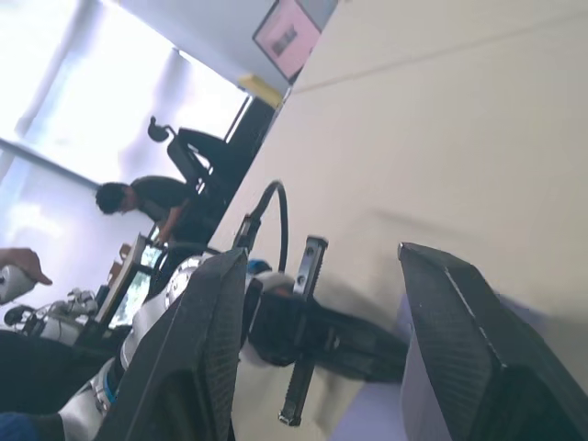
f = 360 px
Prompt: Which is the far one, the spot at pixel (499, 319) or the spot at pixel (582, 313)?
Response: spot at pixel (582, 313)

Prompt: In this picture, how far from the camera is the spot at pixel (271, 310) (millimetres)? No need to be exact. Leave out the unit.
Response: 209

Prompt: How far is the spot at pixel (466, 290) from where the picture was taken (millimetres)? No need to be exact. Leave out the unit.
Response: 67

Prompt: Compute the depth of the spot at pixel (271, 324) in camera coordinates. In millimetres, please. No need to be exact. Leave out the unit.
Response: 208

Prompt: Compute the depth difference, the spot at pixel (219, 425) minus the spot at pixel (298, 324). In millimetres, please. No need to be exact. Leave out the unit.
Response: -141

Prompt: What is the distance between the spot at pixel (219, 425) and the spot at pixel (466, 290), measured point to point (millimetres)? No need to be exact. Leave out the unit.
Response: 52

